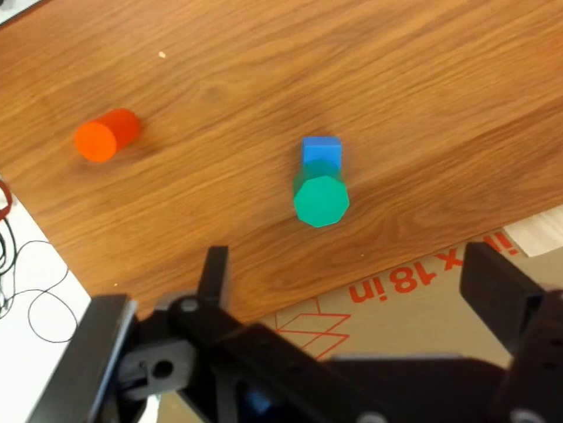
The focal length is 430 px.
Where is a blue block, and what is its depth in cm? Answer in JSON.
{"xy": [320, 147], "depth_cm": 33.1}
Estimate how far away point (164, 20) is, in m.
0.341
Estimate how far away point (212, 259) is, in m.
0.143
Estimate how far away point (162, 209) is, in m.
0.404
